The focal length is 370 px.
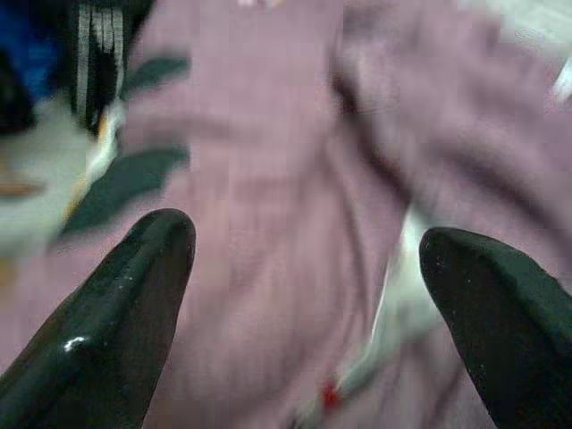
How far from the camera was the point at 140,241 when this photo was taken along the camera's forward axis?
0.078 meters

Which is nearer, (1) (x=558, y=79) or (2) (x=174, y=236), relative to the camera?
(2) (x=174, y=236)

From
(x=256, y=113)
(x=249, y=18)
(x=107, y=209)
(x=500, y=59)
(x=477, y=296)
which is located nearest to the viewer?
(x=477, y=296)

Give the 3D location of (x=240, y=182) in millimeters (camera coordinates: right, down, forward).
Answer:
(-25, -16, 199)

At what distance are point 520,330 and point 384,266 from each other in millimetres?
92

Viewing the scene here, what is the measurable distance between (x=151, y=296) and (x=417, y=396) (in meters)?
0.096

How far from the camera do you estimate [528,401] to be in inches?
2.46

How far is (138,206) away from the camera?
0.622 feet

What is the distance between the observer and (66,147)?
92.9 centimetres

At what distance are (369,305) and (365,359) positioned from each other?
2.2 centimetres

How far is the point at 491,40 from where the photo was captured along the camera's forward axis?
330 mm

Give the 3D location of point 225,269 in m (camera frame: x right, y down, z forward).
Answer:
(-0.026, 0.024, 0.152)

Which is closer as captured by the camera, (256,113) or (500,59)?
(256,113)

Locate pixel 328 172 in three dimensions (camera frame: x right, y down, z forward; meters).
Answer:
(0.023, -0.023, 0.206)

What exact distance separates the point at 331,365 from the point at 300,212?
81 millimetres

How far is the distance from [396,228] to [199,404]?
4.42 inches

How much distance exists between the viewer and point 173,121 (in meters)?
0.252

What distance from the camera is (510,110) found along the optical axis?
24.9 centimetres

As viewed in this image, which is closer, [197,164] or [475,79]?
[197,164]

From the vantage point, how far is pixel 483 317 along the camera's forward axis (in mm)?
74

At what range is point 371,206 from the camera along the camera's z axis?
0.609ft

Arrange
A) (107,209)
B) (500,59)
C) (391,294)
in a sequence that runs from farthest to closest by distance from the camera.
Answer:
(500,59)
(107,209)
(391,294)

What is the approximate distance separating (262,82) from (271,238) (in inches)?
6.53
